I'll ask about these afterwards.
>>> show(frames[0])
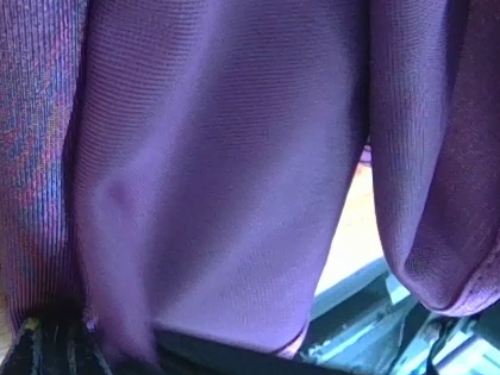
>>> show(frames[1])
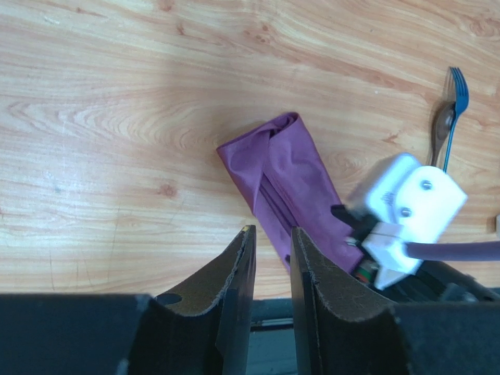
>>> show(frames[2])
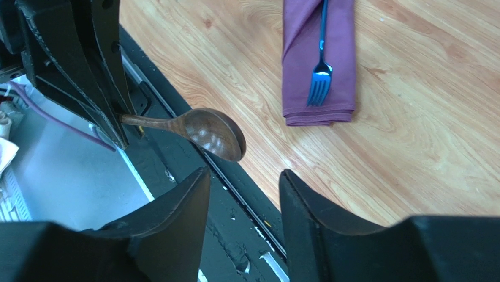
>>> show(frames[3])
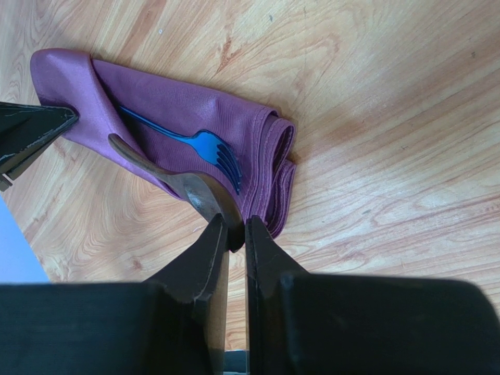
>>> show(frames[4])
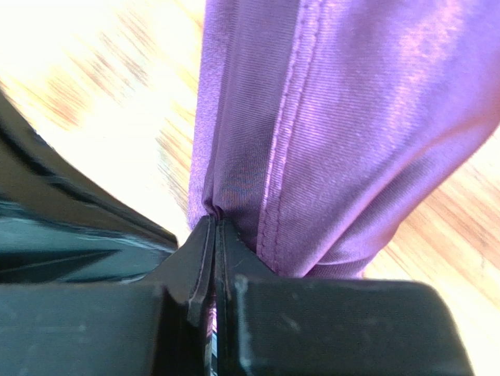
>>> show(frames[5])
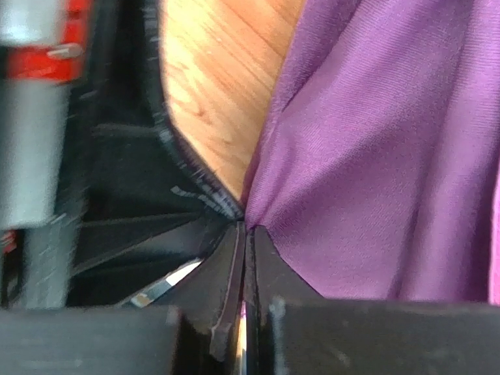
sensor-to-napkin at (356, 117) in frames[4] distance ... 112 mm.
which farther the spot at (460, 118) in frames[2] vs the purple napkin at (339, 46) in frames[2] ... The purple napkin at (339, 46) in frames[2].
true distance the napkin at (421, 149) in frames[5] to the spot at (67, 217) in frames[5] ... 103 mm.
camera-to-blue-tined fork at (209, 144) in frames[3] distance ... 225 mm.
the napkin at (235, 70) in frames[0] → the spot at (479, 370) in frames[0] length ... 391 mm.
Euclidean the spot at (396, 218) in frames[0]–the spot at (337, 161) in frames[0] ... 19 mm.
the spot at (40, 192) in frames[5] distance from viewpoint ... 70 mm.
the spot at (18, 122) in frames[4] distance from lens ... 99 mm.
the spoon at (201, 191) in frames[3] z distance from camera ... 172 mm.
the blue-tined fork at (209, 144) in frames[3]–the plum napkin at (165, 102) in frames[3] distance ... 45 mm.
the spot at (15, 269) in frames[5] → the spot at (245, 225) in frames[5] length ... 77 mm.
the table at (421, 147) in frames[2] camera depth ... 290 mm.
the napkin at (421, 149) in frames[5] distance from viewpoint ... 131 mm.
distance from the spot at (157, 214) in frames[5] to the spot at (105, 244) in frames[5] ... 19 mm.
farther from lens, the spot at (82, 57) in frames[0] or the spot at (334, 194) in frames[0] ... The spot at (334, 194) in frames[0].
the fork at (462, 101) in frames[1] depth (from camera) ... 398 mm.
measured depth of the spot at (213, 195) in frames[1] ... 338 mm.
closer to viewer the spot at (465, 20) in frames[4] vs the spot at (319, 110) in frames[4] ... The spot at (465, 20) in frames[4].
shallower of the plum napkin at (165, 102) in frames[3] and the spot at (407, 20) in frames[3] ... The spot at (407, 20) in frames[3].
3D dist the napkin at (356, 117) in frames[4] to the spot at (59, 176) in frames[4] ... 100 mm.
